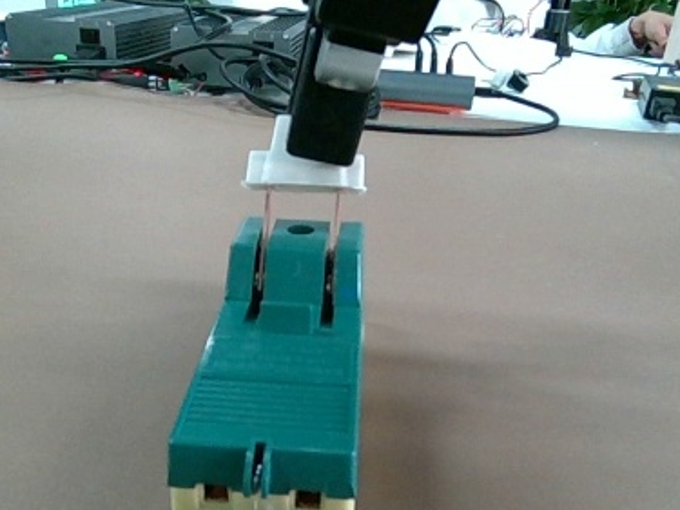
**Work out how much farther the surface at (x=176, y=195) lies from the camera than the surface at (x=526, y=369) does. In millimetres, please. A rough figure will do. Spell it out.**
One hundred fifty-three millimetres

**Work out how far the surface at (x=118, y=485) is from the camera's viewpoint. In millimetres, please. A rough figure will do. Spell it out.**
One hundred seventy-eight millimetres

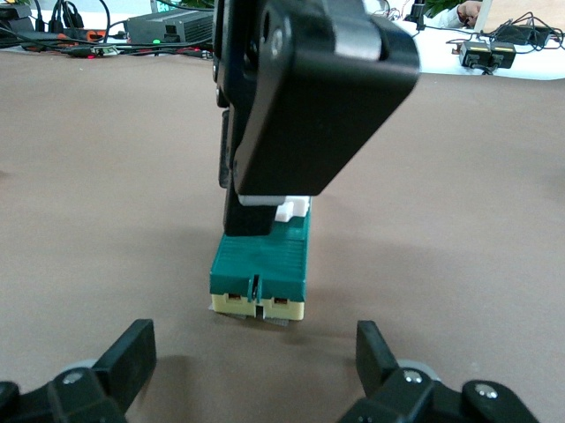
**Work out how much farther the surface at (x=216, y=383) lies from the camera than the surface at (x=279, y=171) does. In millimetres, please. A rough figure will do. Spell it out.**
Thirty millimetres

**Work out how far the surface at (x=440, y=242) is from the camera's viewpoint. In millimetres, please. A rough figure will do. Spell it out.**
Two hundred fifteen millimetres

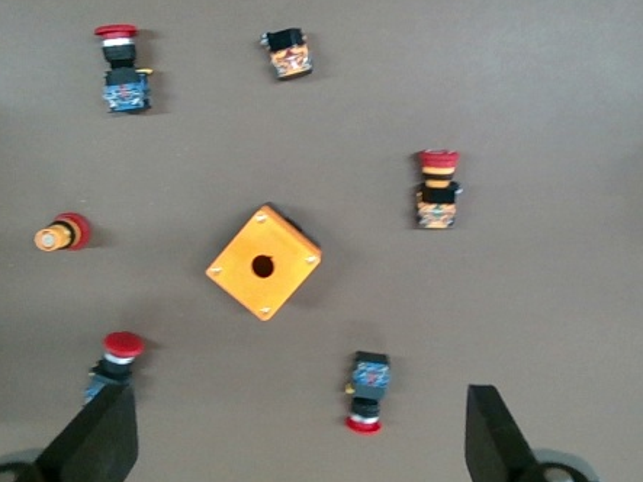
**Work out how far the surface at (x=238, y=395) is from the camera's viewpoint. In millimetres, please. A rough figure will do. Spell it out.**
Six hundred seven millimetres

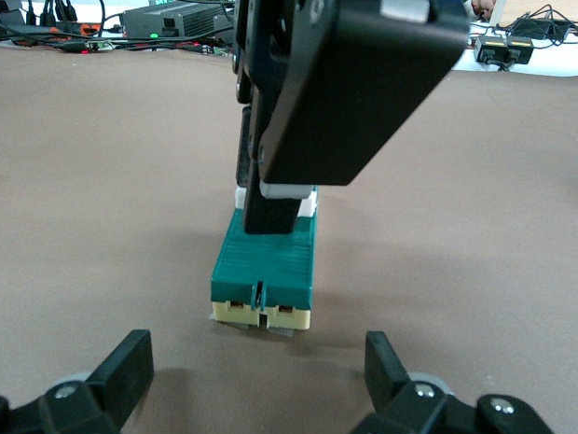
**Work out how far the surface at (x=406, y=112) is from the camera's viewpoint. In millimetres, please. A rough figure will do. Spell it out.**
Ninety-four millimetres

